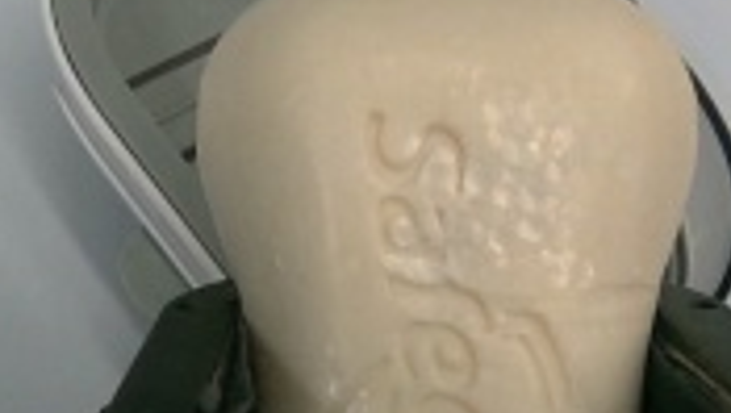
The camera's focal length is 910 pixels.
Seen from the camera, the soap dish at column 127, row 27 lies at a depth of 16.6 cm.
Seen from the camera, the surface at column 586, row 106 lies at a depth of 8.1 cm.
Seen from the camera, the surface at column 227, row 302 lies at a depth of 9.5 cm.
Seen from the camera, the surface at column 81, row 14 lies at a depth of 15.0 cm.
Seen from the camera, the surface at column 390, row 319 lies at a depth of 7.8 cm.
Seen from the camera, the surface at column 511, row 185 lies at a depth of 7.9 cm.
